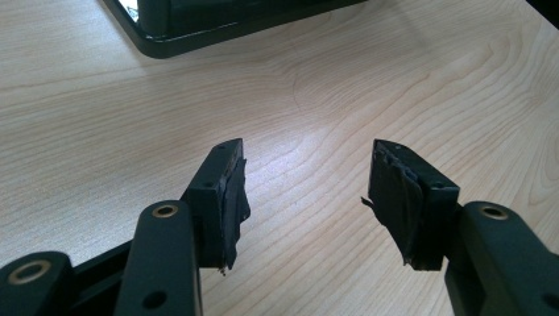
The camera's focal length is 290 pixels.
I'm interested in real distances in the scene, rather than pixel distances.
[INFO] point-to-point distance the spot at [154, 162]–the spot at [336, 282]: 109 millimetres
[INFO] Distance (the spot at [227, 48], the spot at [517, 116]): 275 millimetres
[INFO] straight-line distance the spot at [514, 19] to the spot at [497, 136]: 251 millimetres
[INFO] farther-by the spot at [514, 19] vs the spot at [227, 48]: 190 millimetres
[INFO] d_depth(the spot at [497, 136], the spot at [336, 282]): 103 millimetres
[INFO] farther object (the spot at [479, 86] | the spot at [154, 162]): The spot at [479, 86]
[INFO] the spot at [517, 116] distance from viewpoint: 271 millimetres
